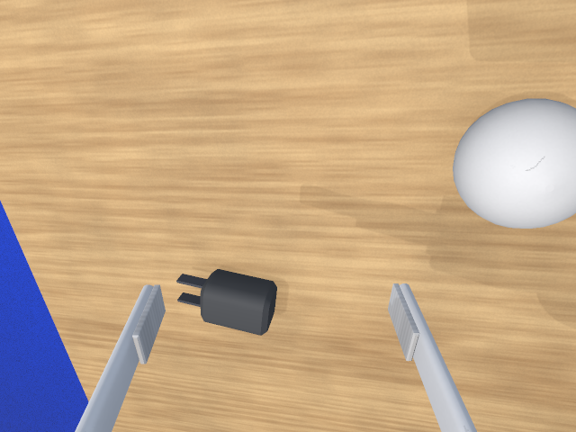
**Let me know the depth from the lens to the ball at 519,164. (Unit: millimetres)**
104 mm.

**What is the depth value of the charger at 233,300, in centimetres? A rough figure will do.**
18 cm.

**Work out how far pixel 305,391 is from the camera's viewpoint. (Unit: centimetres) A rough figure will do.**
22 cm.

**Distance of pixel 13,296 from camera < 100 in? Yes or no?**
Yes.

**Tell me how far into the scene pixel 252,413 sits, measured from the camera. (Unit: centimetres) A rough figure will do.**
24 cm.

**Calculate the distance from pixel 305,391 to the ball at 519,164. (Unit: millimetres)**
181 mm.

